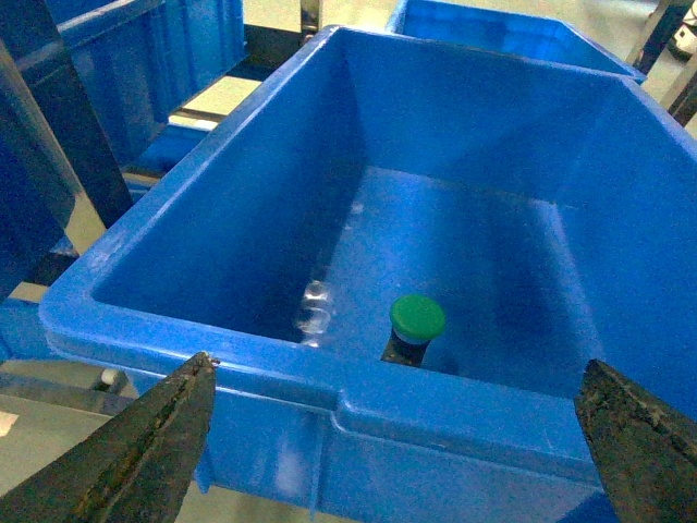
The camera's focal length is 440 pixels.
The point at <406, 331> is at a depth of 29.0 centimeters.
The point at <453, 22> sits 86.0 centimeters from the camera.
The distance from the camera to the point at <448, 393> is 14.4 centimeters.
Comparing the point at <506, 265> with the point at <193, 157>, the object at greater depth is the point at <506, 265>.
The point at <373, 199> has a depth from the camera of 55.2 centimeters.
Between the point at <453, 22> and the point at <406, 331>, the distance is 79.6 centimeters.
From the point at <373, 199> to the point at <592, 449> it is 47.7 centimeters.
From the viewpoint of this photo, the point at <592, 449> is 9.4 centimeters away.
